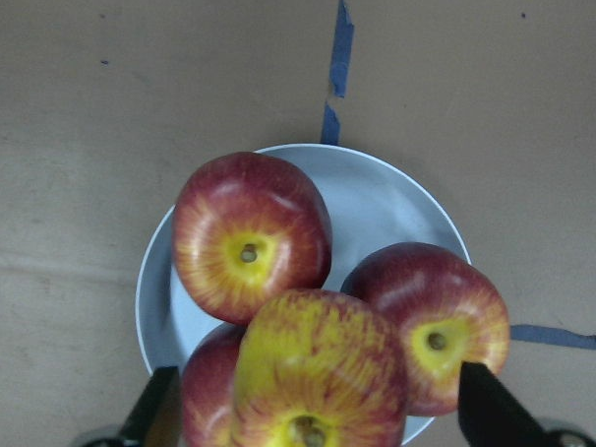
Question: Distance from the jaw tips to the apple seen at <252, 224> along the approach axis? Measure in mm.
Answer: 30 mm.

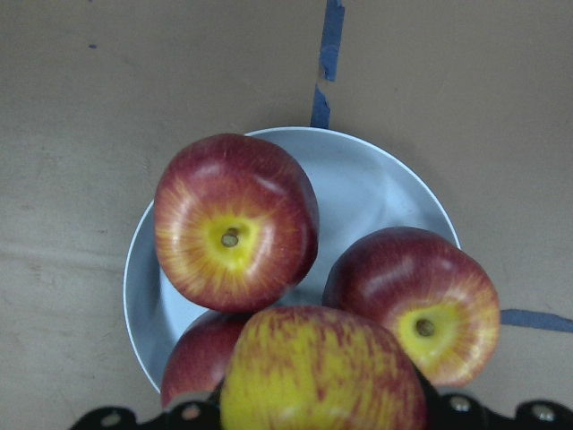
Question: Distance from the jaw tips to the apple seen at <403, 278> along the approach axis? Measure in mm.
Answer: 15 mm.

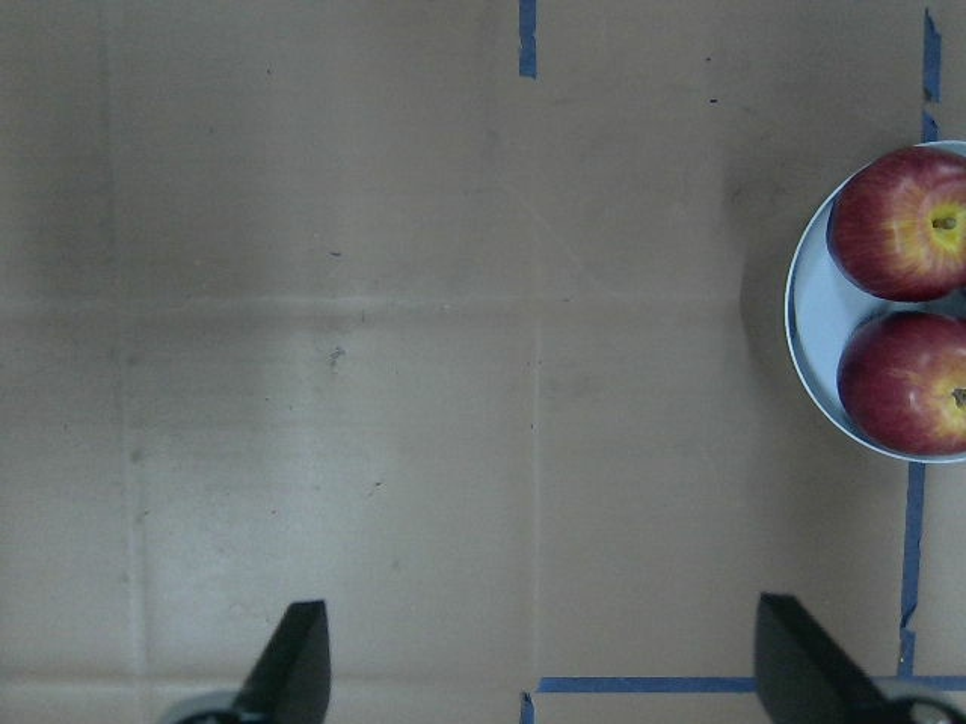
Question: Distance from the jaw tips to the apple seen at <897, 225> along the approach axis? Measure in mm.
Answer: 192 mm.

